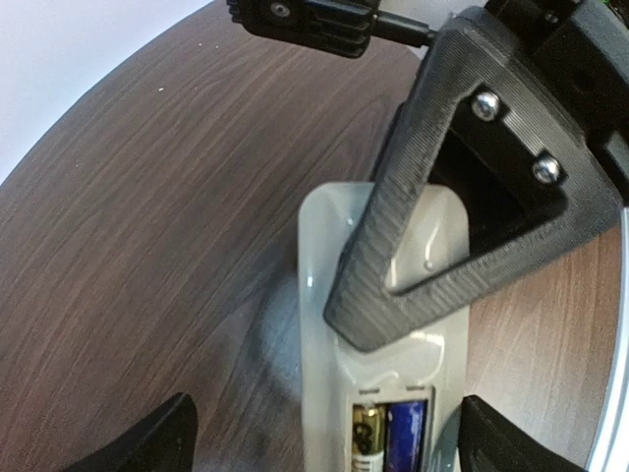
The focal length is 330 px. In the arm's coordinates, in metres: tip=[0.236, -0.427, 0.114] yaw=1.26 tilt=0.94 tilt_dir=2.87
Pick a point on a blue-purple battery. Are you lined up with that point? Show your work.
Blue-purple battery: at (407, 417)
Going straight down, the gripper lands at: (326, 417)
Offset right in the picture ≈ 0.022 m
Offset up in the picture ≈ -0.001 m
Picture right, in the arm's axes = (cos(yaw), sin(yaw)) = (cos(1.26), sin(1.26)) = (0.306, 0.952)
Picture up, in the arm's axes = (-sin(yaw), cos(yaw)) = (-0.952, 0.306)
Move = offset right × picture right + offset up × picture up = 0.022 × (0.306, 0.952) + (-0.001) × (-0.952, 0.306) = (0.008, 0.021) m
Goal = tip + move = (0.236, -0.427) + (0.008, 0.021) = (0.244, -0.406) m
Distance to move = √(0.008² + 0.021²) = 0.022 m
Lined up (within 0.02 m)? 0.022 ≥ 0.02, so no
